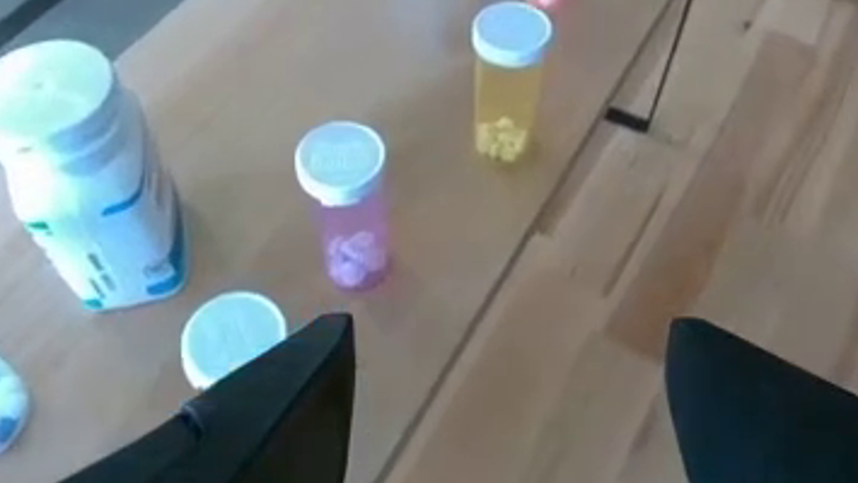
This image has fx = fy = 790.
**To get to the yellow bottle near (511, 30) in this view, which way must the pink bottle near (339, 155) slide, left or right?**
right

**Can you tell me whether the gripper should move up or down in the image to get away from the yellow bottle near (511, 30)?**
down

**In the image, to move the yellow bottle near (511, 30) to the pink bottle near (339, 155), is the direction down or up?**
down

